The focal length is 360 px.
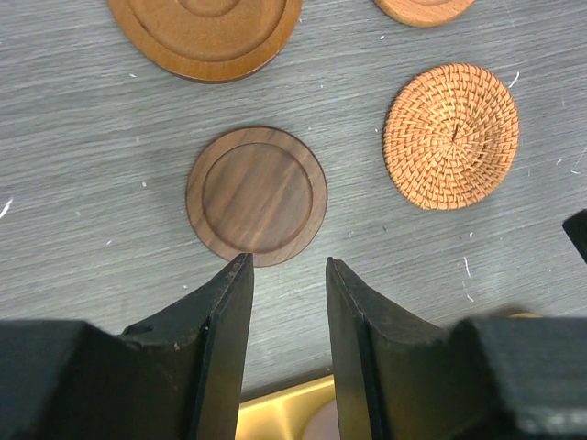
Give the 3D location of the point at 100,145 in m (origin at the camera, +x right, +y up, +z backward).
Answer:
(-0.114, 0.045, -0.211)

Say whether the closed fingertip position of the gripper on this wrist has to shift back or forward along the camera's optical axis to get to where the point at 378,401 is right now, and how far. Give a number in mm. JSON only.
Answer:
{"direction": "back", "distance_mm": 86}

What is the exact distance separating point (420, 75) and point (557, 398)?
237 millimetres

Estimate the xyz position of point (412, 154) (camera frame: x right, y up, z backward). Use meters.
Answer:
(0.079, 0.045, -0.240)

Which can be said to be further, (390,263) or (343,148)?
(390,263)

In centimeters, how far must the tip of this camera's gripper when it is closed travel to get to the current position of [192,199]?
9.7

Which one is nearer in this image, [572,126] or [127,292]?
[127,292]

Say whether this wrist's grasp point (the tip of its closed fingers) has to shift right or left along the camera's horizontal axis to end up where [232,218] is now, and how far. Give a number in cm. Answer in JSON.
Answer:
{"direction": "left", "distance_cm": 3.6}

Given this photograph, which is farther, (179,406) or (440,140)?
(440,140)

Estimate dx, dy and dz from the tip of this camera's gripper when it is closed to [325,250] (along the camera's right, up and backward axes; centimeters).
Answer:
(2.4, -0.3, -9.9)

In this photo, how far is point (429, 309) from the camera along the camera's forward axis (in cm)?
27.3

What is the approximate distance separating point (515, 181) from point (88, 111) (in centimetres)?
29.2

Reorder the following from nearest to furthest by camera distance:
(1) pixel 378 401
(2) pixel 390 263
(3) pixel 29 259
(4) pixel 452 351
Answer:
(4) pixel 452 351
(1) pixel 378 401
(3) pixel 29 259
(2) pixel 390 263

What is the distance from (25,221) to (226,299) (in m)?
0.18

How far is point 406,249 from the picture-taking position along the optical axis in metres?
0.26

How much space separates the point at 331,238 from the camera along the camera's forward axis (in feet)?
0.81

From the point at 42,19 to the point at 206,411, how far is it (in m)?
0.23

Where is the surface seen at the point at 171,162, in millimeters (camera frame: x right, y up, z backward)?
(-75, 36, -220)

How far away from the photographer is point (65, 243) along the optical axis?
0.714ft

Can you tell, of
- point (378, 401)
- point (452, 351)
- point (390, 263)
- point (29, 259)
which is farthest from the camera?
point (390, 263)

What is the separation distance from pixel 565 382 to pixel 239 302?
0.293ft

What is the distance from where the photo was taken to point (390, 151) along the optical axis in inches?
9.34

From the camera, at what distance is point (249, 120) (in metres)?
0.22

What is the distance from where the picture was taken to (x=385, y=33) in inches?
8.97

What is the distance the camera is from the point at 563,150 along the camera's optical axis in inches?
10.53

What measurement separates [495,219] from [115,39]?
28.1cm

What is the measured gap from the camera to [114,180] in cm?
21.6
